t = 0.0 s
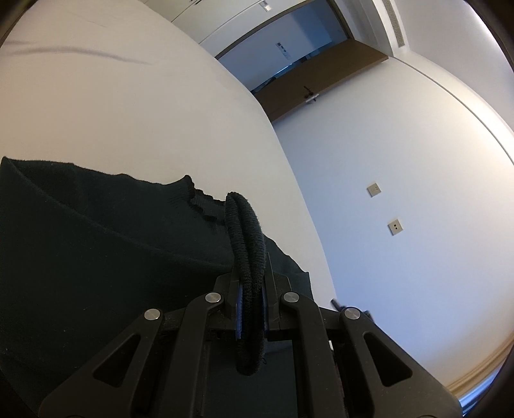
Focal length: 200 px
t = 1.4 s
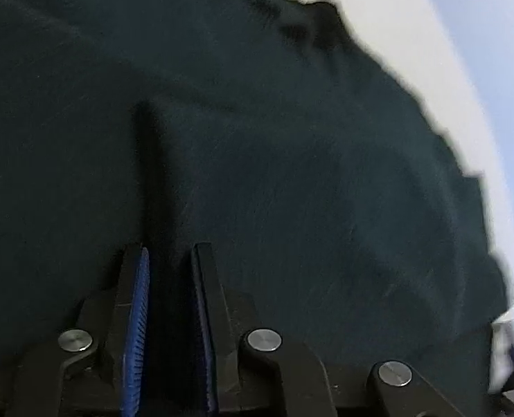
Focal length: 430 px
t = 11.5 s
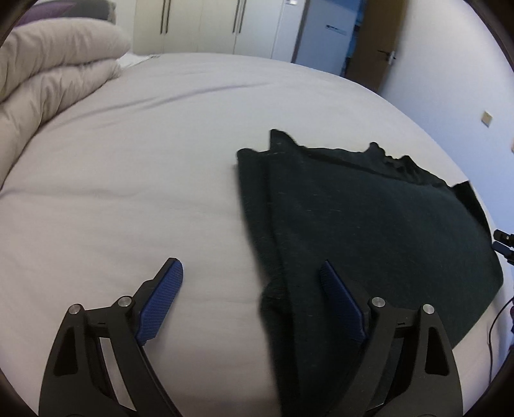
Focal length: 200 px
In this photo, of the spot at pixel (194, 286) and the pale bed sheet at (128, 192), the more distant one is the pale bed sheet at (128, 192).
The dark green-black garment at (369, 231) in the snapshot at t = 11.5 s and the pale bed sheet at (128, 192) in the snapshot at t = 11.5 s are 23 centimetres apart.
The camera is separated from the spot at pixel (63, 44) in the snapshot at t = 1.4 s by 13 centimetres.
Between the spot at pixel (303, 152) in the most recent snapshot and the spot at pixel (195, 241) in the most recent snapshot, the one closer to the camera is the spot at pixel (195, 241) in the most recent snapshot.
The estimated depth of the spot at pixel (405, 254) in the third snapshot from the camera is 15 centimetres.
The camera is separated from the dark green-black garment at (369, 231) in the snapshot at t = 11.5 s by 16 centimetres.
